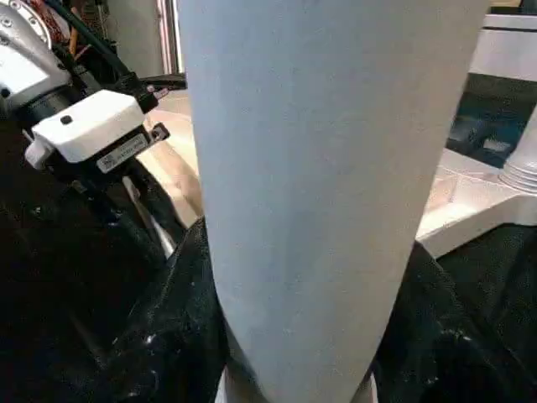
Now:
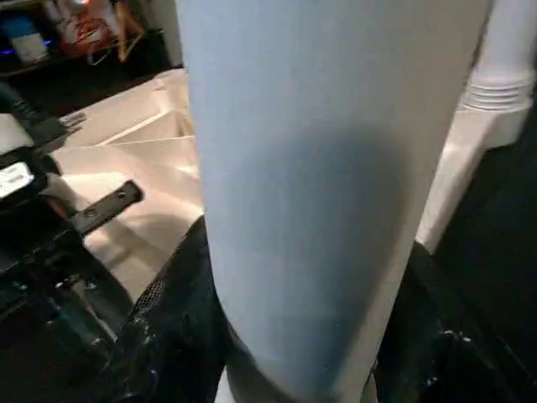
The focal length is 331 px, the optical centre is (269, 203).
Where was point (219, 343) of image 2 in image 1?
on the gripper
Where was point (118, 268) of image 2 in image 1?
hidden
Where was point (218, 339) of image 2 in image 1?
on the gripper
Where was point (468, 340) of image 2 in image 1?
on the gripper
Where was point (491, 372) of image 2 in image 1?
on the gripper
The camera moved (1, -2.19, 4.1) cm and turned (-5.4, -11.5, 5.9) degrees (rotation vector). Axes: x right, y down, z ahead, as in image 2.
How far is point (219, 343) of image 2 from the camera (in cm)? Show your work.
In image 1: it moves with the camera, so can't triangulate
Depth by eye ≈ 7.0 cm
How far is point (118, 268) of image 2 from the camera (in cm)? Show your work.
In image 1: hidden, so can't triangulate
Depth by eye ≈ 25.0 cm
